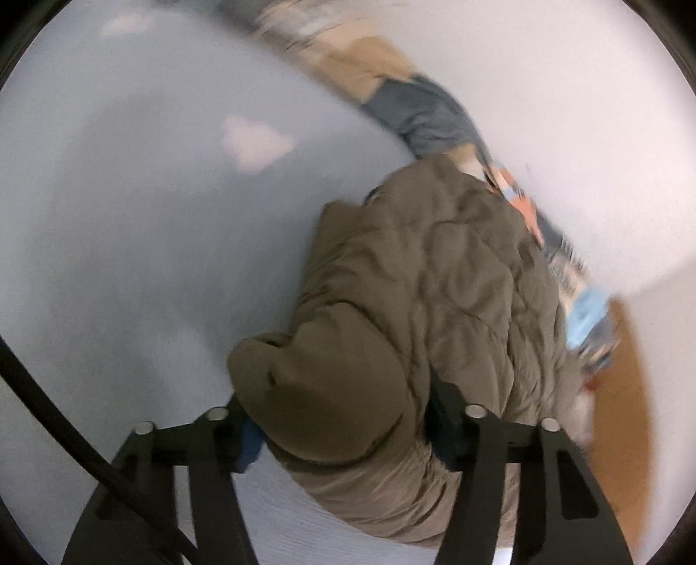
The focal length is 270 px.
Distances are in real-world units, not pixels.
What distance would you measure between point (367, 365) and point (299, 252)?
0.485ft

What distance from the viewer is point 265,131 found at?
0.785 feet

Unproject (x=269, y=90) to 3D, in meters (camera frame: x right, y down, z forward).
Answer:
(-0.104, -0.269, 0.275)

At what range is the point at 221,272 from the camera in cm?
16.2

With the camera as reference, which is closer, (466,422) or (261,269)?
(466,422)

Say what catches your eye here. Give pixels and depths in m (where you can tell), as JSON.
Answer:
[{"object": "white wall", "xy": [565, 130]}, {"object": "patchwork cloth", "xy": [417, 113], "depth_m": 0.416}, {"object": "pale blue fleece blanket", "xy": [130, 239], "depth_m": 0.125}, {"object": "olive-brown quilted jacket", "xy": [435, 278], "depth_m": 0.145}, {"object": "black cable", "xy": [57, 430]}]

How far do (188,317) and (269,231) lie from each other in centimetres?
9.3

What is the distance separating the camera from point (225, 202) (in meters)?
0.181

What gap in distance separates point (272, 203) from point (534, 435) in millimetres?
228

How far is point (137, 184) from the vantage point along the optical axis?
0.136 metres

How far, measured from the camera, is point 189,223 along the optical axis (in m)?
0.157

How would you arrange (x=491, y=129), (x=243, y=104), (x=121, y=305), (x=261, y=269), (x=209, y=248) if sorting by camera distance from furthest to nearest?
(x=491, y=129) → (x=243, y=104) → (x=261, y=269) → (x=209, y=248) → (x=121, y=305)

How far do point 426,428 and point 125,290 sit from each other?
0.550 ft

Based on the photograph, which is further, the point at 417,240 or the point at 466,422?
the point at 417,240

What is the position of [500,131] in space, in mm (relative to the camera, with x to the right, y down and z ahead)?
(543, -563, 710)

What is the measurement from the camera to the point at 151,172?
146mm

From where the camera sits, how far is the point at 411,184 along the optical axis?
6.63 inches

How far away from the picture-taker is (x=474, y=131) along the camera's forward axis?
0.449 metres
